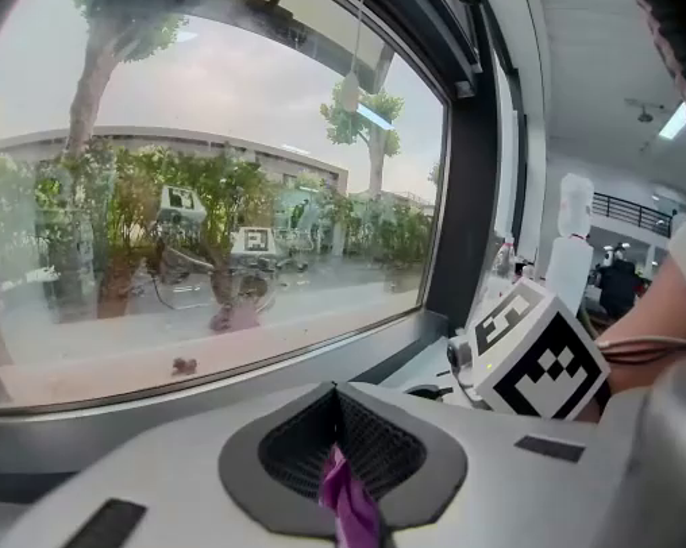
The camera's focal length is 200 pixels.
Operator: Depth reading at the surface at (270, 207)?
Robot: About 23.1 cm
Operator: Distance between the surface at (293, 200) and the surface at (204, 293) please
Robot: About 15.7 cm
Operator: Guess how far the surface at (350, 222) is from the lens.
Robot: About 32.3 cm
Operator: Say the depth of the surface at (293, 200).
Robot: About 25.0 cm
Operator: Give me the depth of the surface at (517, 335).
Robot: About 8.5 cm
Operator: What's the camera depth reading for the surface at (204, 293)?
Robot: About 19.9 cm
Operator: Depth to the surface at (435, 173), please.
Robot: About 46.9 cm
